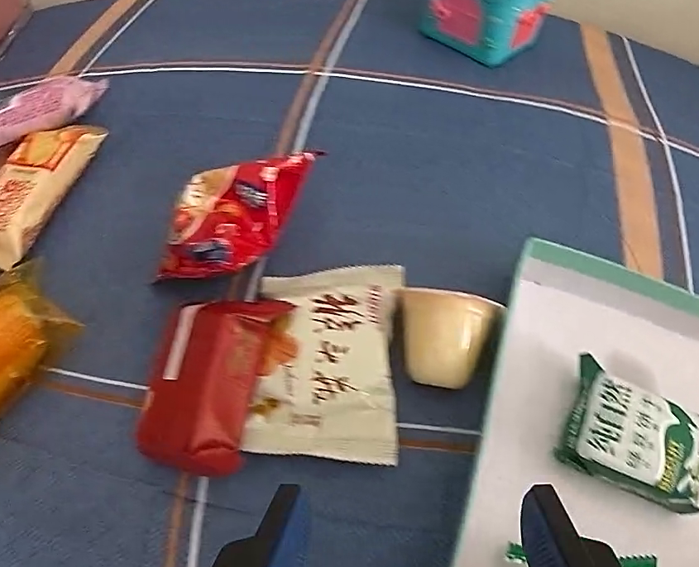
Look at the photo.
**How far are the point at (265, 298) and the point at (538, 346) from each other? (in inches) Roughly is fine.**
5 in.

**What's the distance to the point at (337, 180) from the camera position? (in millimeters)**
272 mm.

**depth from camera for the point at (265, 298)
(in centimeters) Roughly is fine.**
23 cm.

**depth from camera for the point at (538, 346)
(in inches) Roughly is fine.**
9 in.

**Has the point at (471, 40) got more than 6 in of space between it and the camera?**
Yes.

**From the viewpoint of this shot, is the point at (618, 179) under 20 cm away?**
No.

